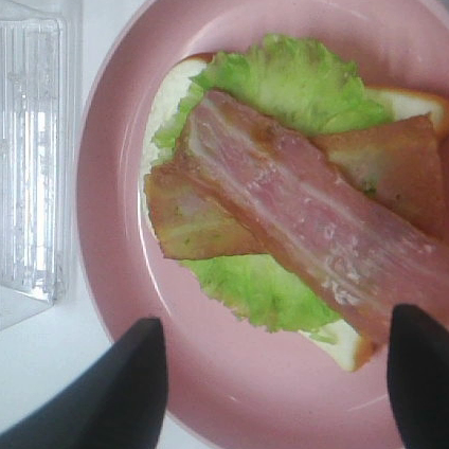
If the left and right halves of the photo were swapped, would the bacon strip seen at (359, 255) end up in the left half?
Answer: yes
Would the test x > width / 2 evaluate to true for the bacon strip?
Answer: yes
